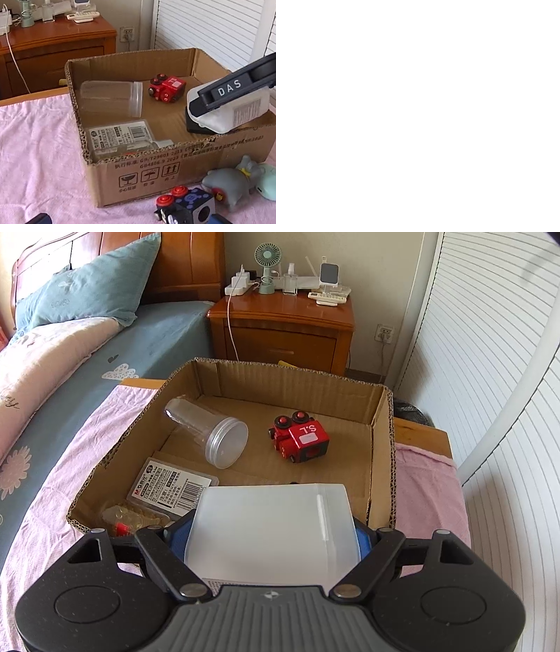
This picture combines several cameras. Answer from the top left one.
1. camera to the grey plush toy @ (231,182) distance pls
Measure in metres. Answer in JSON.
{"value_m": 0.271}
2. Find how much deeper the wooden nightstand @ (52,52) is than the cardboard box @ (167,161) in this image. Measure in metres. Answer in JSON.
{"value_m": 0.646}
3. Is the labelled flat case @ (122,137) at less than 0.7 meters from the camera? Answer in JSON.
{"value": true}
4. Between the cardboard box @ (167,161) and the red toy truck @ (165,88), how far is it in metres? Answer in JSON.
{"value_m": 0.187}
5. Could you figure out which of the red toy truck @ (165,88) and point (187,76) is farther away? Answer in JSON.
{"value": "point (187,76)"}
